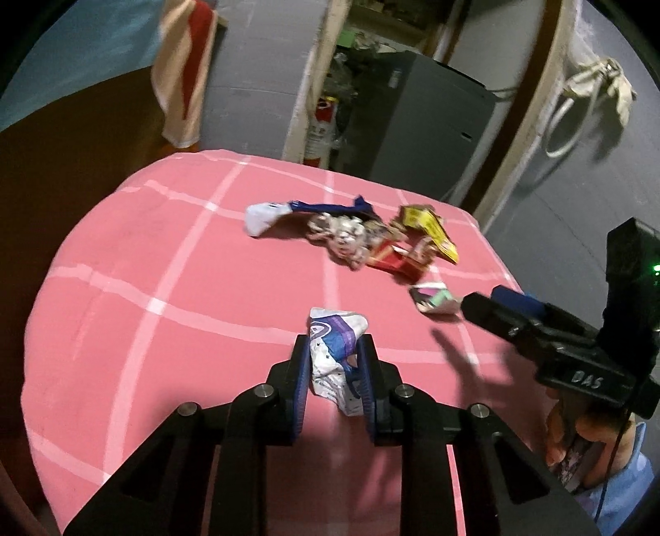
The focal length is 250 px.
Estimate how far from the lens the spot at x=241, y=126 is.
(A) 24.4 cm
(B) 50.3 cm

(B)

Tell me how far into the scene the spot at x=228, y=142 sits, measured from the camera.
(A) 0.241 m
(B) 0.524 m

(B)

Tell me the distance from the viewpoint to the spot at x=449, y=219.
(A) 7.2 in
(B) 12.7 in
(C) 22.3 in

(B)

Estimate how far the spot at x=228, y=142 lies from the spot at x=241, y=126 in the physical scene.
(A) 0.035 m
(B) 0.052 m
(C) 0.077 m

(B)

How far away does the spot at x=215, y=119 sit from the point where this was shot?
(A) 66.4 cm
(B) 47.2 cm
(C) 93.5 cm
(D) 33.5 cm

(B)

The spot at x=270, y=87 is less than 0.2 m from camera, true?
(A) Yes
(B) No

(B)

